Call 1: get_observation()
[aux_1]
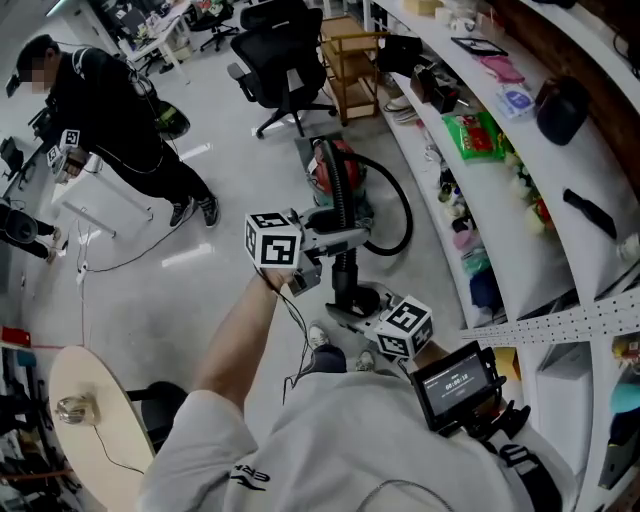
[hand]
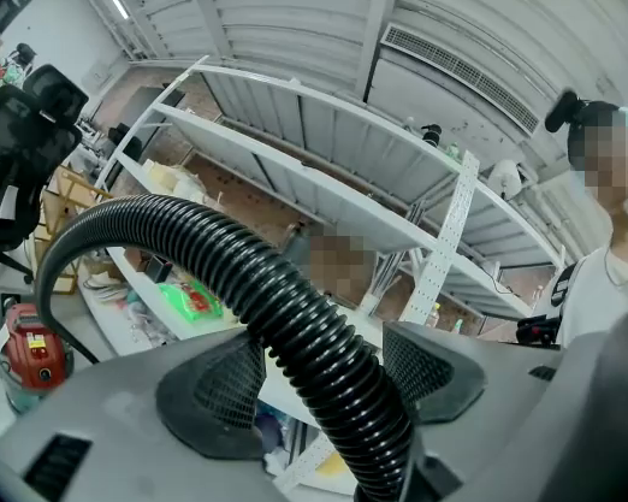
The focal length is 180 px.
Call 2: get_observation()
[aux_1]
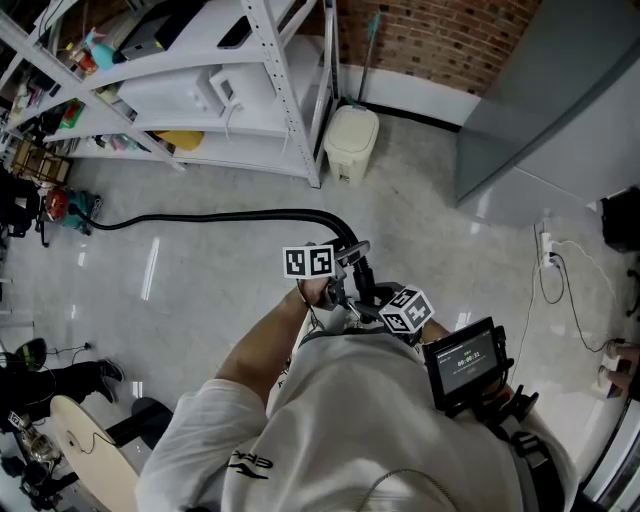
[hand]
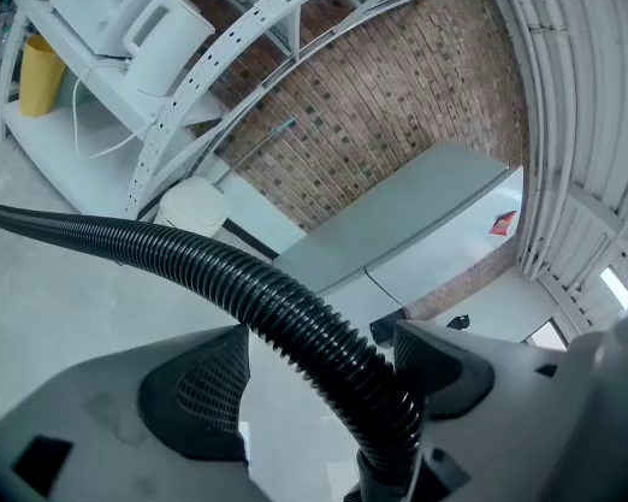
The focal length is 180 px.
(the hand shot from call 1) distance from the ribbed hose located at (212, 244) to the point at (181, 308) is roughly 889 mm
